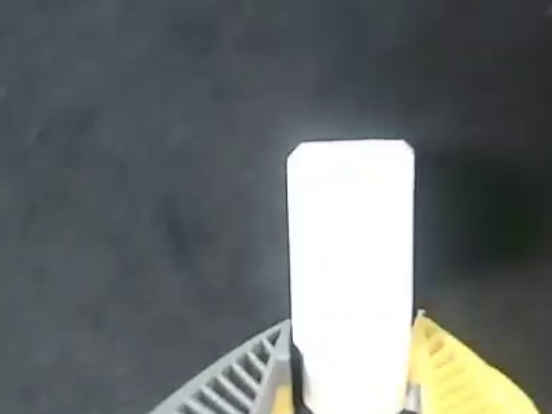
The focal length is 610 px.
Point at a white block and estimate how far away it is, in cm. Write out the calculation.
Pixel: (352, 268)
Edges: (301, 358), (408, 358)
Size in pixels = 408 - 301 = 107 px
Physical size ~ 2.0 cm
Distance from the camera = focal length * physical size / size in pixels = 610 * 2.0 / 107 = 11.4 cm
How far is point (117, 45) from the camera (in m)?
0.145
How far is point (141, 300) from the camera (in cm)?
16.0
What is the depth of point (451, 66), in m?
0.132
